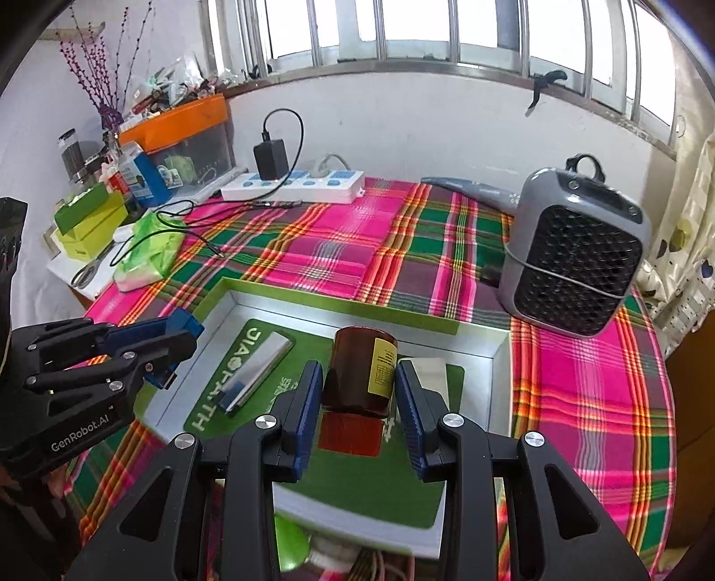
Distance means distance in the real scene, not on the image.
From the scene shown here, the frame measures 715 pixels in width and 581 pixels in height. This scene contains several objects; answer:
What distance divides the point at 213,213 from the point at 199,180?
0.663 ft

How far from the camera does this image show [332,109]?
1.550ft

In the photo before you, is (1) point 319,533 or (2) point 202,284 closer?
(1) point 319,533

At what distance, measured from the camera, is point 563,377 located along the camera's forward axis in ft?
0.550

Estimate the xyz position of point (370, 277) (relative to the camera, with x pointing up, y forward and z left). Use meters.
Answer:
(0.022, 0.263, -0.014)

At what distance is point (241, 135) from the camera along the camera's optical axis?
56.1 centimetres

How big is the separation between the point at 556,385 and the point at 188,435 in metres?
0.230

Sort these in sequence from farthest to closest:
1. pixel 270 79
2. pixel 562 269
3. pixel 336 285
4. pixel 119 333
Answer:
pixel 270 79
pixel 336 285
pixel 562 269
pixel 119 333

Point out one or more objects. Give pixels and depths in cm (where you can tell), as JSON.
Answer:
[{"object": "white charger plug", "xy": [429, 371], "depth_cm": 16.7}, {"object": "box", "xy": [356, 308], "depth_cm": 19.7}, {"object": "silver bar", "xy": [257, 371], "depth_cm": 18.7}, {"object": "green ball", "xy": [290, 550]}, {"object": "grey fan heater", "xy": [576, 264], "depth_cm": 14.8}]

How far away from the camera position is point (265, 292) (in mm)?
221

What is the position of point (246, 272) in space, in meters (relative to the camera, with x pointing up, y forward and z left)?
(0.030, 0.284, 0.119)

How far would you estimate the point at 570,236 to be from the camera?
13.9 centimetres

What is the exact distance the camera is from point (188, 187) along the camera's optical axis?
509 millimetres

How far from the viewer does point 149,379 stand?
0.407ft

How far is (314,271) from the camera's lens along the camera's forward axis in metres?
0.278

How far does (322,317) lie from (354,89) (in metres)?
0.483

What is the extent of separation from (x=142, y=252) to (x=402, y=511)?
1.279 feet

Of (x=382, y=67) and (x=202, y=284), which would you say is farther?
(x=382, y=67)
